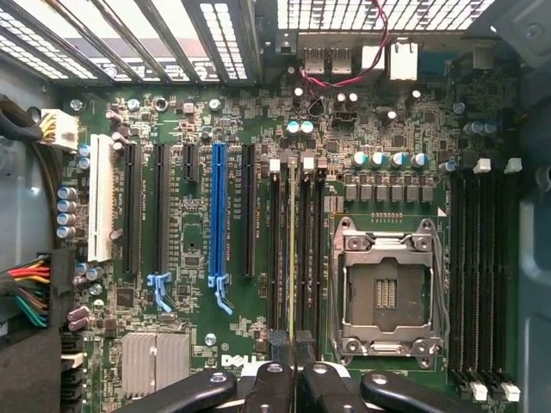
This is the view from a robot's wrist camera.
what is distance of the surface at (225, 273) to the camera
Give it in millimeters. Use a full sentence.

The surface at (225, 273) has a depth from the camera of 238 mm.

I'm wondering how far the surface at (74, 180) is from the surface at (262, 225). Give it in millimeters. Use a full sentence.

Taking depth into account, the surface at (262, 225) and the surface at (74, 180) are 139 mm apart.

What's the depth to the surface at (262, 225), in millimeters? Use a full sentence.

The camera sees the surface at (262, 225) at a depth of 238 mm.

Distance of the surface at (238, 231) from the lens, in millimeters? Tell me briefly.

The depth of the surface at (238, 231) is 238 mm.

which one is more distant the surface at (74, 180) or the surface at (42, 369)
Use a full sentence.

Measured from the camera, the farther of the surface at (74, 180) and the surface at (42, 369) is the surface at (74, 180).

